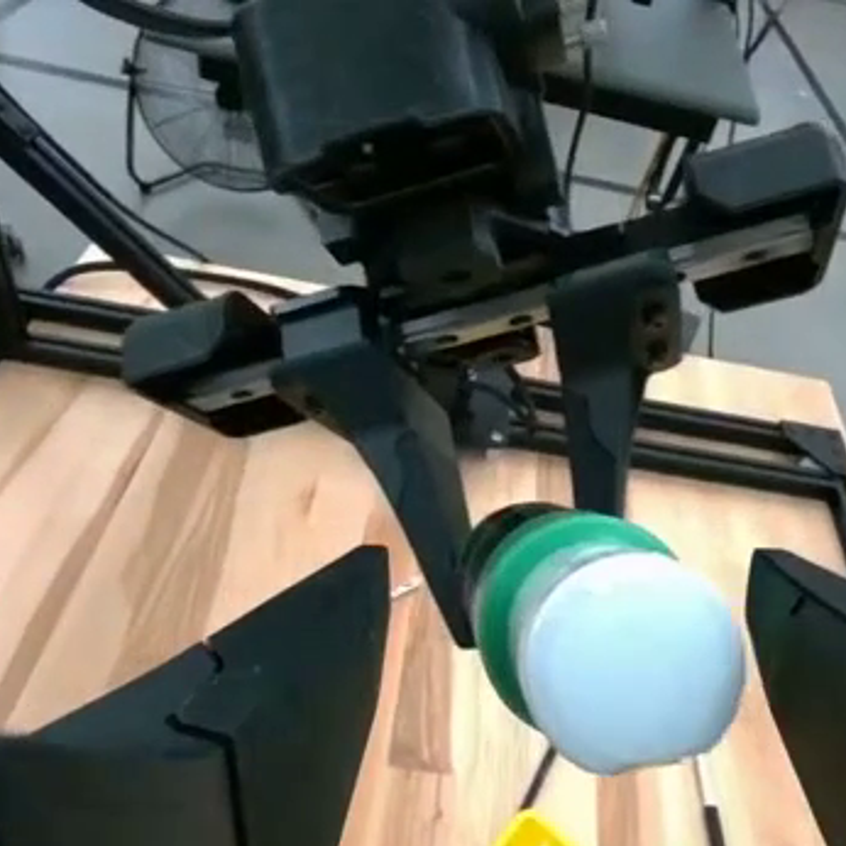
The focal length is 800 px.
Centering the tool tip on the white cap located at (632,646) calls for a sideways translation of 0.6cm to the right.
